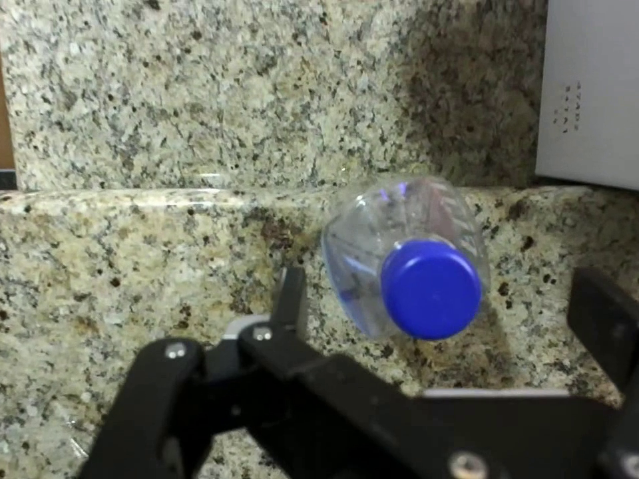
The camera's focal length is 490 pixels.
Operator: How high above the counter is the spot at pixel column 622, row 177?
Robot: 24 millimeters.
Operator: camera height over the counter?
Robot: 318 millimeters.
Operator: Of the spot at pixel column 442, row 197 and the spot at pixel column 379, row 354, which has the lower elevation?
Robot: The spot at pixel column 379, row 354.
